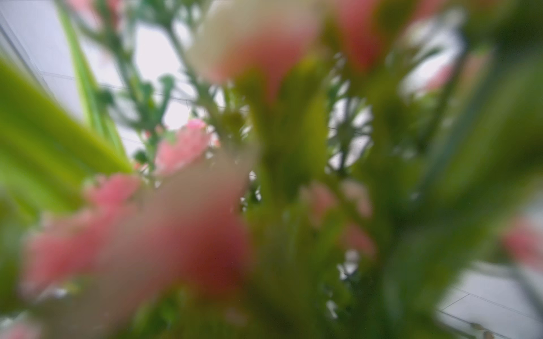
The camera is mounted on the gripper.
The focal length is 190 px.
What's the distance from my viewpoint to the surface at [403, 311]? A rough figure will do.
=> 3 inches
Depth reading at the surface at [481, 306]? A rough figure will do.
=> 15 inches
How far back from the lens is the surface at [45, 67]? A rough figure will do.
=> 18 inches
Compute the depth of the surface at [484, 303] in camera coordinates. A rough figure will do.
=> 14 inches
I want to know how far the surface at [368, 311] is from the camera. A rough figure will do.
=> 3 inches
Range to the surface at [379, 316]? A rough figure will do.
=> 3 inches
